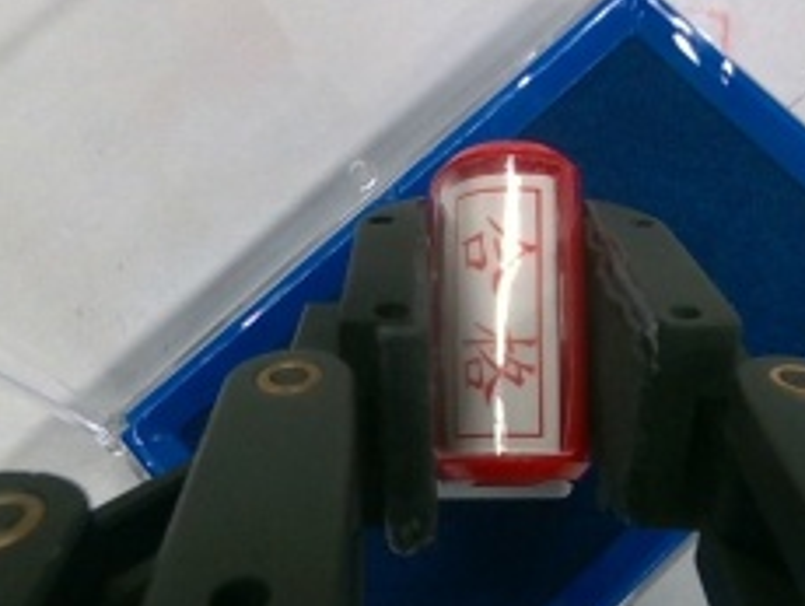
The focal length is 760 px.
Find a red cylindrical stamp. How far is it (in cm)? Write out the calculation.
Pixel: (509, 436)
Edges: (505, 141), (512, 485)
Size in pixels = √((512 - 505)² + (485 - 141)²) = 344 px
Actual size ≈ 4.8 cm
Distance from the camera = focal length · actual size / size in pixels = 760 · 4.8 / 344 = 10.6 cm
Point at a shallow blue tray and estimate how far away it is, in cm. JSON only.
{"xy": [635, 99], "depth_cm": 14.6}
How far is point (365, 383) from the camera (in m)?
0.086
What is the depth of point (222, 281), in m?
0.159
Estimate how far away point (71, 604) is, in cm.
6.1
